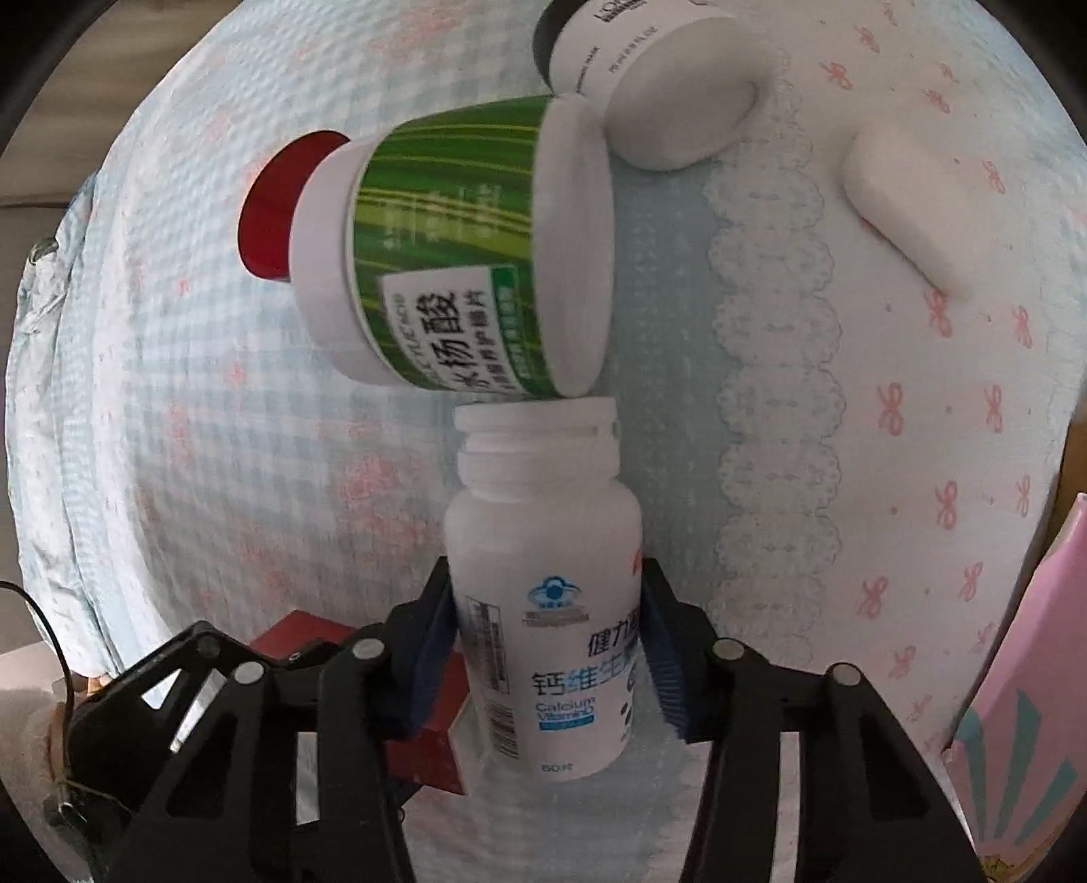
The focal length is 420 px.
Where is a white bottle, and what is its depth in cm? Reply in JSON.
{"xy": [541, 532], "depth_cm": 8.5}
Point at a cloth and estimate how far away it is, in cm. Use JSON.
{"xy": [843, 439], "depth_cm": 9.8}
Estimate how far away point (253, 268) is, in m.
0.099
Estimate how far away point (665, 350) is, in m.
0.108
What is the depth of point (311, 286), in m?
0.066
